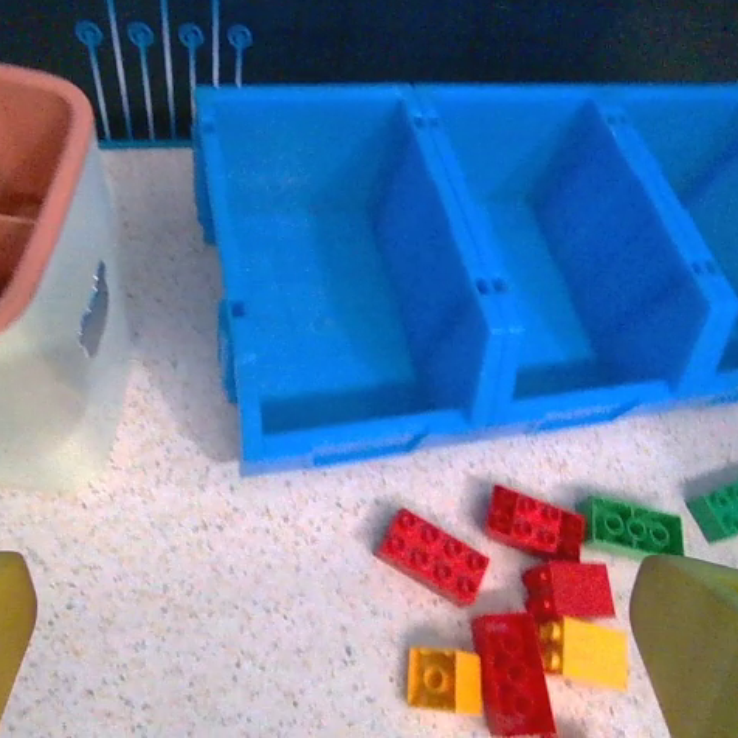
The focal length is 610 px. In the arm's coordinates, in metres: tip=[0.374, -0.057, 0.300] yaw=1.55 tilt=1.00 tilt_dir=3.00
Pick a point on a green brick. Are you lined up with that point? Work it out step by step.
Green brick: at (622, 527)
Spot straight below the gripper: (240, 670)
Gap right in the image ≈ 0.239 m
Gap up in the image ≈ 0.086 m
Image right, in the arm's axes = (cos(yaw), sin(yaw)) = (cos(1.55), sin(1.55)) = (0.021, 1.000)
Image up, in the arm's axes = (-sin(yaw), cos(yaw)) = (-1.000, 0.021)
Move = gap right × image right + gap up × image up = 0.239 × (0.021, 1.000) + 0.086 × (-1.000, 0.021) = (-0.081, 0.241) m
Goal = tip + move = (0.374, -0.057) + (-0.081, 0.241) = (0.293, 0.184) m
Distance to move = √((-0.081)² + 0.241²) = 0.254 m
Lined up (within 0.02 m)? 0.254 ≥ 0.02, so no
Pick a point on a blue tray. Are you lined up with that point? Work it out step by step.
Blue tray: at (461, 264)
Spot straight below the gripper: (240, 670)
Gap right in the image ≈ 0.109 m
Gap up in the image ≈ 0.212 m
Image right, in the arm's axes = (cos(yaw), sin(yaw)) = (cos(1.55), sin(1.55)) = (0.021, 1.000)
Image up, in the arm's axes = (-sin(yaw), cos(yaw)) = (-1.000, 0.021)
Move = gap right × image right + gap up × image up = 0.109 × (0.021, 1.000) + 0.212 × (-1.000, 0.021) = (-0.210, 0.113) m
Goal = tip + move = (0.374, -0.057) + (-0.210, 0.113) = (0.164, 0.056) m
Distance to move = √((-0.210)² + 0.113²) = 0.238 m
Lined up (within 0.02 m)? 0.238 ≥ 0.02, so no
